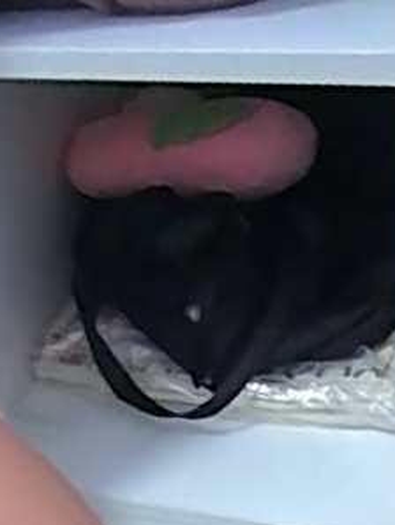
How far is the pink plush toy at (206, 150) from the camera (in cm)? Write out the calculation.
Endpoints: (68, 143), (317, 142)
Real span ≈ 20.5 cm
Span in pixels = sqrt((317 - 68)^2 + (143 - 142)^2) = 249 px
Focal length ≈ 1040 px
Distance from the camera = focal length * real span / span in pixels = 1040 * 20.5 / 249 = 85.6 cm
